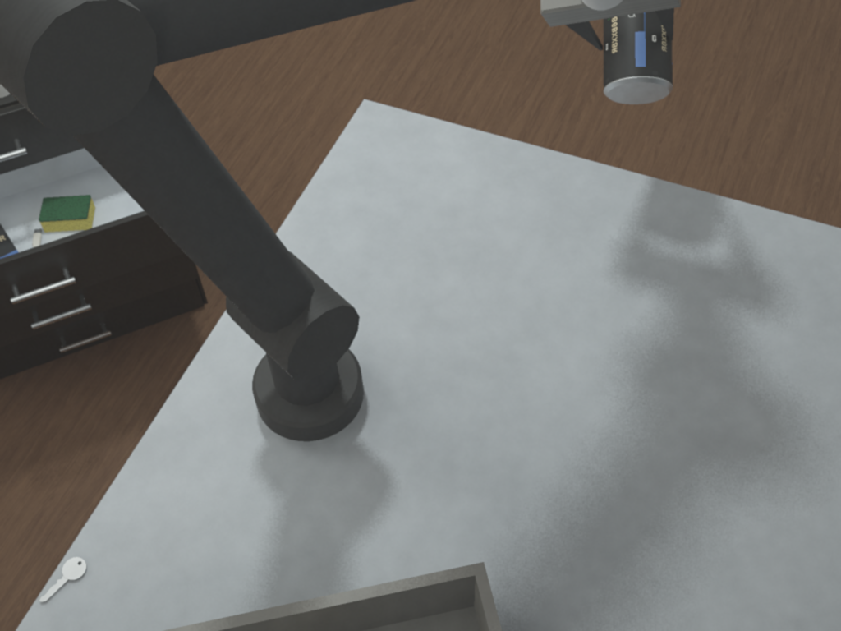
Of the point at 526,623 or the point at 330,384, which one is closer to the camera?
the point at 526,623

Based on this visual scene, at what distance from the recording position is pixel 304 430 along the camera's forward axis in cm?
105.8

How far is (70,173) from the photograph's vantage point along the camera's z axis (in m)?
1.97

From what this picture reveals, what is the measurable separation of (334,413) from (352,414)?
29mm

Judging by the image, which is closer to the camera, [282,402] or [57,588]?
[57,588]

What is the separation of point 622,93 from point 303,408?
0.48 m

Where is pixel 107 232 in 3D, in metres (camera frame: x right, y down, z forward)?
(-0.519, -0.138, 1.746)

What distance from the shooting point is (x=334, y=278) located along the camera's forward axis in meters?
1.21

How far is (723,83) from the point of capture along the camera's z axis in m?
2.66

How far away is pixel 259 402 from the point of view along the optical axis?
1070 millimetres

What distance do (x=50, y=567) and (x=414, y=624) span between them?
120.9cm

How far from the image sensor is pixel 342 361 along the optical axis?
1094mm

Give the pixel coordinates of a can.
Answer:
[636,59]

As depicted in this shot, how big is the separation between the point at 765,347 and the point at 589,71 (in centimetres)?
170.5

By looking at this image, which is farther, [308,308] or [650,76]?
[650,76]

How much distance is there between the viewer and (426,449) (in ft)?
3.51

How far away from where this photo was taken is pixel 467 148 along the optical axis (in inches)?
52.02

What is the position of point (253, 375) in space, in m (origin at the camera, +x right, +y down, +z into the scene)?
(-0.173, 0.062, 1.092)
